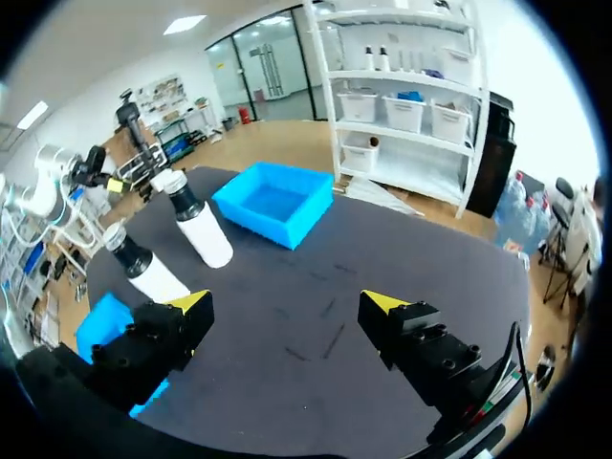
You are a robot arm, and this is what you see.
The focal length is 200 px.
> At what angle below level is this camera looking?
45°
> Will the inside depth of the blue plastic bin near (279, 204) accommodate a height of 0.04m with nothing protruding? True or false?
true
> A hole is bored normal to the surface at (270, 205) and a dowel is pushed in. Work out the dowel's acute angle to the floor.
89°
